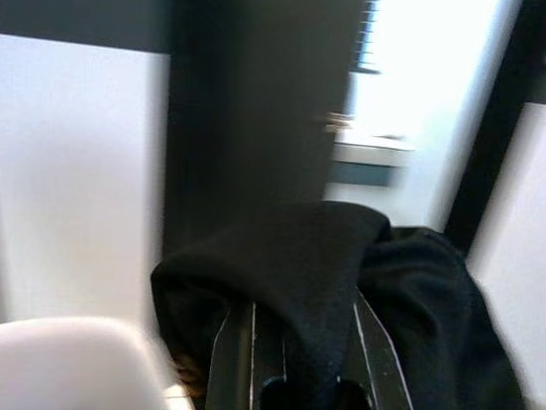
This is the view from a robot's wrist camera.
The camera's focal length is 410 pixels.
Measured from the camera, is pixel x=360, y=261 farther than pixel x=412, y=250? Answer: nope
whats closer to the camera pixel x=520, y=101 or pixel x=347, y=219
Reply in plain English. Answer: That's pixel x=347, y=219.
What's the distance from my viewpoint to pixel x=178, y=299? Reply in plain English. Answer: Roughly 10.8 centimeters from the viewpoint.
Which object, pixel x=205, y=271 or pixel x=505, y=354, has more distance to the camera? Reply in plain English. Answer: Probably pixel x=505, y=354.
